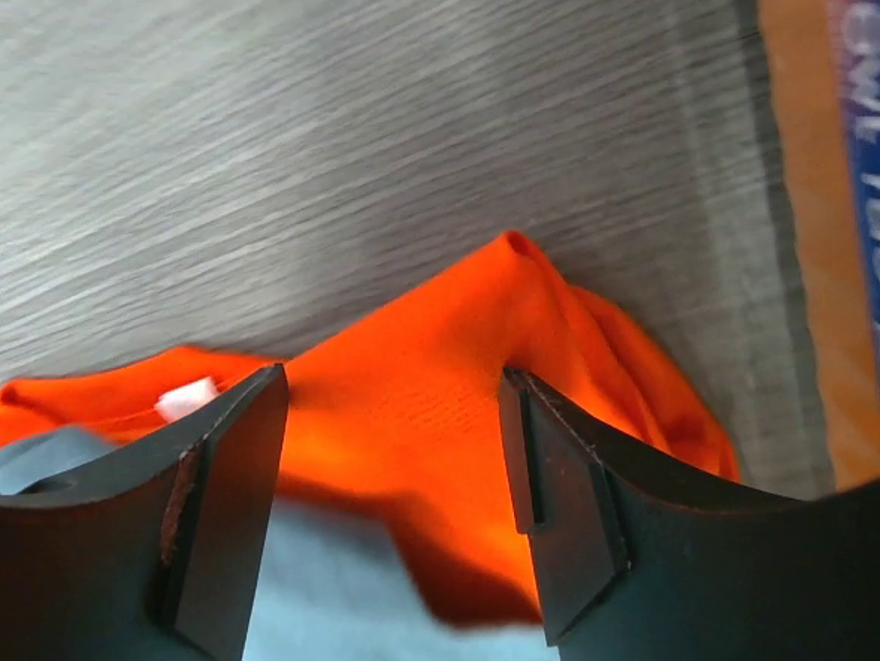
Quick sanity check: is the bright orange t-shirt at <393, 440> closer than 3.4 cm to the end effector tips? yes
